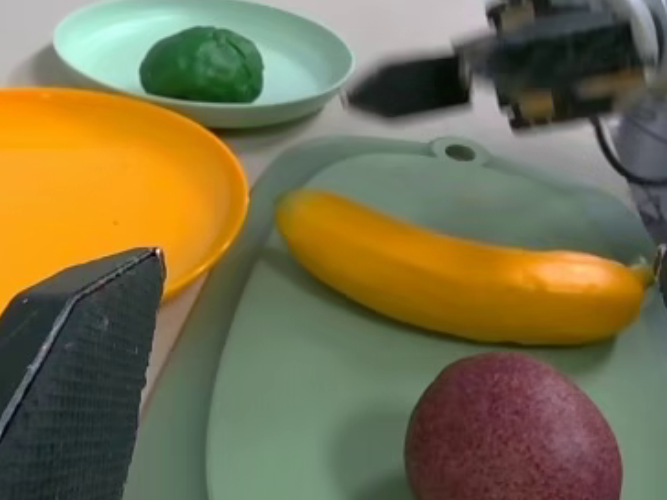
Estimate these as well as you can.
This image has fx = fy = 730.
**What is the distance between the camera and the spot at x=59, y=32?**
456 mm

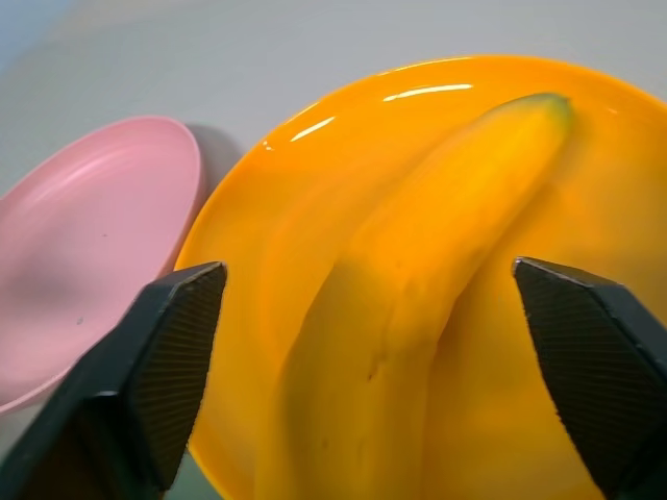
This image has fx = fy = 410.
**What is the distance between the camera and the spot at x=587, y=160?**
150 mm

